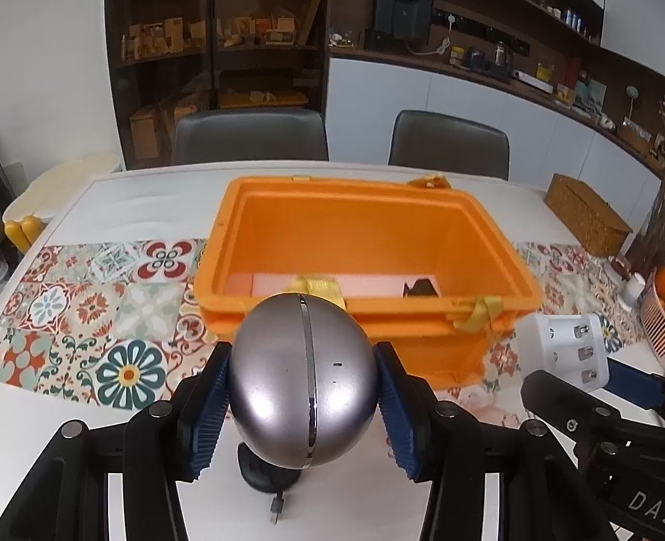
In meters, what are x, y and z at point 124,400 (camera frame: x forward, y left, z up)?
(0.267, 0.219, -0.141)

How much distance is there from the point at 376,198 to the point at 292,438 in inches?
12.12

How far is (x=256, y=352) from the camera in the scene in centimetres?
9.9

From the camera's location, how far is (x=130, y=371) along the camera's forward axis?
29.3 centimetres

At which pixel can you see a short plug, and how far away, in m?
(267, 478), 0.222 m

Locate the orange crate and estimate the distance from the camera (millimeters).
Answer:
(477, 238), 336 millimeters

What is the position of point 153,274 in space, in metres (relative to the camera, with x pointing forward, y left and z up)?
(0.408, 0.257, -0.006)

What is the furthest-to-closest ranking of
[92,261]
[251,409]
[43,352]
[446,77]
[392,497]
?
1. [446,77]
2. [92,261]
3. [43,352]
4. [392,497]
5. [251,409]

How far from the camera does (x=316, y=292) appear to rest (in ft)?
0.678

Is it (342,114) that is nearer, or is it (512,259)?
(512,259)

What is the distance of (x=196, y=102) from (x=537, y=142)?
1591mm

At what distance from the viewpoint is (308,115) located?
2.279 feet

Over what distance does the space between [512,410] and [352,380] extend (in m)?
0.328

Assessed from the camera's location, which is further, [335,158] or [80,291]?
[335,158]

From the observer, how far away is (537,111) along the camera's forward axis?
1.132 metres

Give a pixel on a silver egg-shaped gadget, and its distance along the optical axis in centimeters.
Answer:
(303, 380), 9.4 centimeters

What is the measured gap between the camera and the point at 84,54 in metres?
0.894

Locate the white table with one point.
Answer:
[47,434]

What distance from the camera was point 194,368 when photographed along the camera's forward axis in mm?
313

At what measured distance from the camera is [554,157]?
4.283 feet

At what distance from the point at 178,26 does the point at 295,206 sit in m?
1.121
